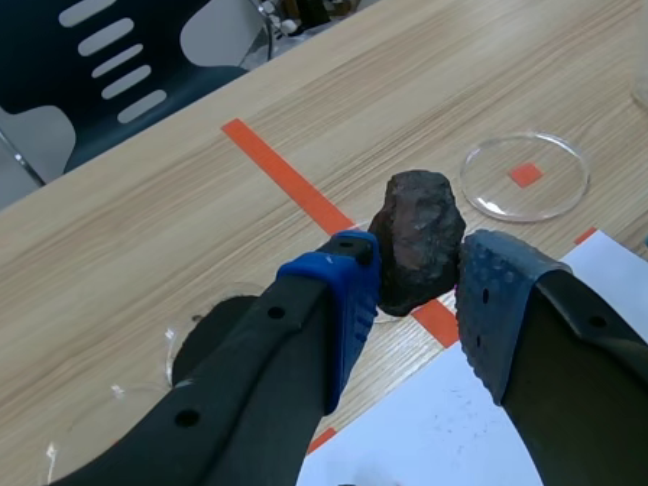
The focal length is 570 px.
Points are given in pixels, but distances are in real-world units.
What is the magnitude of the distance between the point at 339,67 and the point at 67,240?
0.983ft

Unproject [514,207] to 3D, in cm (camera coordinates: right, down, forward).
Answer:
(13.6, -2.5, 40.0)

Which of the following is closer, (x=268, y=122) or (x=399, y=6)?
(x=268, y=122)

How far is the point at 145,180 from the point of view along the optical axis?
1.697 feet

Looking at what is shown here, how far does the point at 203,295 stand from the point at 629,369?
1.166ft

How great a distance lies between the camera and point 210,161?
0.514m

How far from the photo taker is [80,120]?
1094 mm

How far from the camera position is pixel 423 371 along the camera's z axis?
333mm

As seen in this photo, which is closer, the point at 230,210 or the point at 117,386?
the point at 117,386

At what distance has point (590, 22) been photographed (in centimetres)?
52.7

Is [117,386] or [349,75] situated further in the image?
[349,75]

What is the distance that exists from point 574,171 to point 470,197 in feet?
0.258

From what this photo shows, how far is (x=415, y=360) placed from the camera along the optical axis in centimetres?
33.9

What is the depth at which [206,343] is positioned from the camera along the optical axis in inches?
14.98

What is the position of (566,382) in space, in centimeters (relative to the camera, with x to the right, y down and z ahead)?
(4.4, 2.5, 10.0)

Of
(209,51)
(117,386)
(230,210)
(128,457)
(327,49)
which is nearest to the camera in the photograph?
(128,457)

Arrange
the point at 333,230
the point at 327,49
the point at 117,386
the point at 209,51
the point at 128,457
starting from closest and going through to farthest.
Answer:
the point at 128,457
the point at 117,386
the point at 333,230
the point at 327,49
the point at 209,51

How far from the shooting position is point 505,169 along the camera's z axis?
0.426 metres

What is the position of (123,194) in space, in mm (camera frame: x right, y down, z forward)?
(-176, -43, 511)

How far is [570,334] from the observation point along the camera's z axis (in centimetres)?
9.8

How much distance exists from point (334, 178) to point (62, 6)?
73.4cm

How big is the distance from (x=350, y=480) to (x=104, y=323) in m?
0.218

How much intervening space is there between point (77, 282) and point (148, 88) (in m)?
0.805
